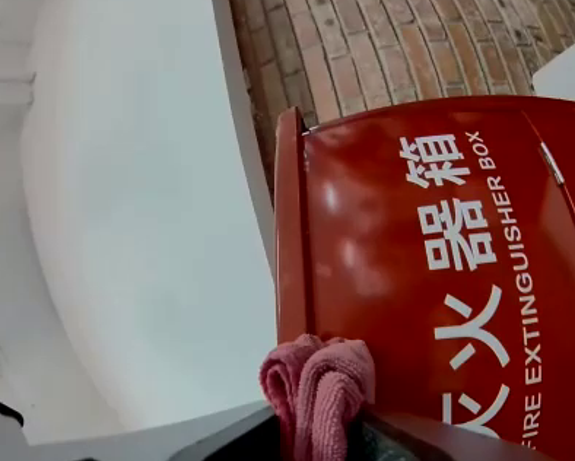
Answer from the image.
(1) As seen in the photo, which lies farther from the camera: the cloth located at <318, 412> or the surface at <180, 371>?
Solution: surface at <180, 371>
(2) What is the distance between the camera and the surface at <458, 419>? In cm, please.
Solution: 6.9
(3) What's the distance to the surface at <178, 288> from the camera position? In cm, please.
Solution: 55.8
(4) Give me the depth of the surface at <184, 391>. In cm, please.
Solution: 65.0
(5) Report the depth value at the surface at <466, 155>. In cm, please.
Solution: 13.0
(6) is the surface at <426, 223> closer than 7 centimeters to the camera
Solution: no
